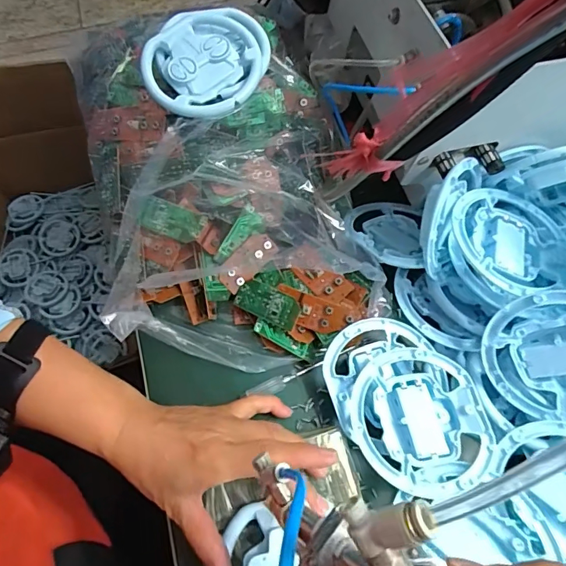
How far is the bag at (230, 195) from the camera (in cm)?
41.1
